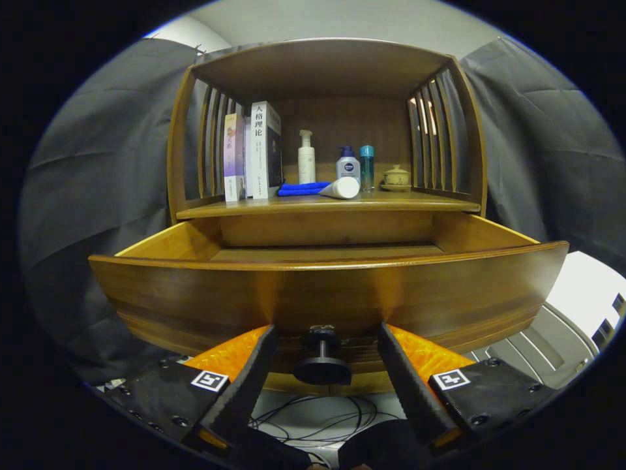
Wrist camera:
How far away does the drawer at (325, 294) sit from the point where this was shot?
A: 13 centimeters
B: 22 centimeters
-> A
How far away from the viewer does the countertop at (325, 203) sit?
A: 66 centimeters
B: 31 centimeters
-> B
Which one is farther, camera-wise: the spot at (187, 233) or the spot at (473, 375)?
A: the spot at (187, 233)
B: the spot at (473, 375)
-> A
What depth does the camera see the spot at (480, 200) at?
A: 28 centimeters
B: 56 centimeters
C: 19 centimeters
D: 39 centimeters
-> A
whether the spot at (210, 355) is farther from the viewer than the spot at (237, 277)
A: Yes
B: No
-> B
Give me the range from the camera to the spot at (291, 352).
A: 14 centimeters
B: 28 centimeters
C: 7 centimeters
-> A
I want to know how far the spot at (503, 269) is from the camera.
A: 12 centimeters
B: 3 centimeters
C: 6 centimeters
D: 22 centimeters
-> A
